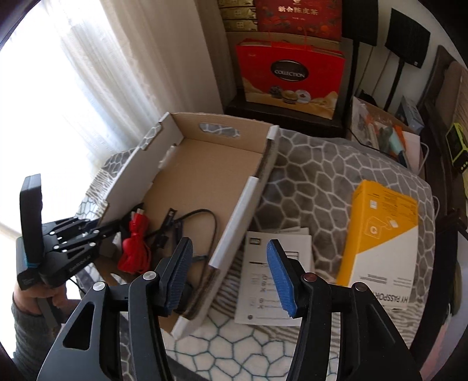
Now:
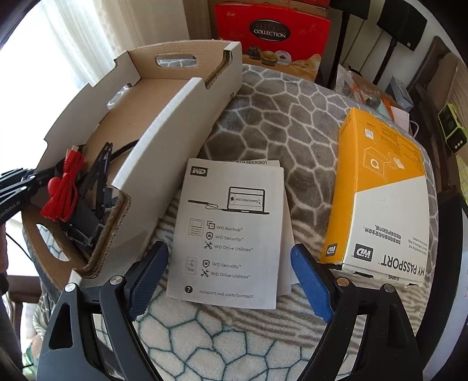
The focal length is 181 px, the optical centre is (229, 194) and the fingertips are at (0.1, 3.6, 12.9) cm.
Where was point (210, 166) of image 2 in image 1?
[262, 237]
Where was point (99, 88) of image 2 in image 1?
[150, 151]
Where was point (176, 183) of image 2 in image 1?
[238, 248]
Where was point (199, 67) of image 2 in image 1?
[241, 139]
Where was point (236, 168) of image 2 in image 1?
[279, 238]
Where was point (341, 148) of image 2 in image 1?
[353, 211]
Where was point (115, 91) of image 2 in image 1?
[163, 152]
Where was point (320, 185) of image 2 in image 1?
[335, 243]
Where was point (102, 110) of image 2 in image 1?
[154, 170]
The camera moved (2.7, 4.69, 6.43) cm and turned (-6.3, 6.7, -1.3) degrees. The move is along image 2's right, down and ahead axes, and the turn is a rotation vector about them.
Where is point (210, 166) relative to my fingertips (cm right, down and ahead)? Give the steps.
In image 1: (262, 237)
Lens distortion: small
Corrected for the turn = (262, 237) rotated by (6.3, -6.7, 1.3) degrees = (239, 216)
Parallax in y = 216 − 166 = 50 px
Pixels from centre = 216 − 194 = 22 px
Depth = (focal length × move down − pixels from centre × move ahead) ÷ parallax = (181 × 4.69 − 22 × 6.43) ÷ 50 = (848.89 − 141.46) ÷ 50 = 707.43 ÷ 50 = 14.1 cm
Right of the camera = (x − centre x) × depth ÷ focal length = (210 − 229) × 14.1 ÷ 181 = -1.5 cm
Down from the camera = (y − centre y) × depth ÷ focal length = (166 − 194) × 14.1 ÷ 181 = -2.2 cm
From the fingertips = (right, down, depth) − fingertips = (-1.5, -2.2, 14.1) − (0.1, 3.6, 12.9) = (-1.6, -5.8, 1.2) cm
Between the fingers? no
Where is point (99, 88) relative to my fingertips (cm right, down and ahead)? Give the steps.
In image 1: (150, 151)
Lens distortion: too large to triangulate
Estimated depth ≈ 16.3 cm
Right of the camera ≈ -17.4 cm
Down from the camera ≈ -14.3 cm
From the fingertips = (right, down, depth) − fingertips = (-17.4, -14.3, 16.3) − (0.1, 3.6, 12.9) = (-17.5, -17.9, 3.4) cm
Between the fingers? no
